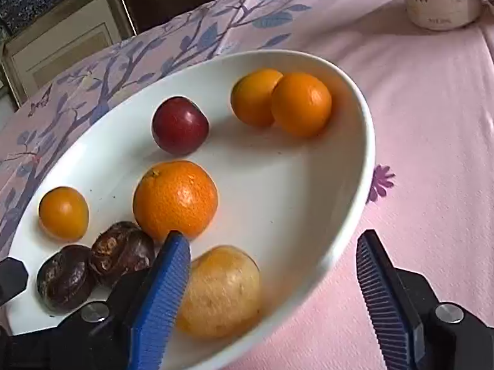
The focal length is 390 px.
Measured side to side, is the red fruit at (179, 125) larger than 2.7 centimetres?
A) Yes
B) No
A
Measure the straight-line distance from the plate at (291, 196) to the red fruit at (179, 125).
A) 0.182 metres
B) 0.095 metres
B
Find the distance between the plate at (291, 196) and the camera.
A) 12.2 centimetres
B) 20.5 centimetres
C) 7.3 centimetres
B
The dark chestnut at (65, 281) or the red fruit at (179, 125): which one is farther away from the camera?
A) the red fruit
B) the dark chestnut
A
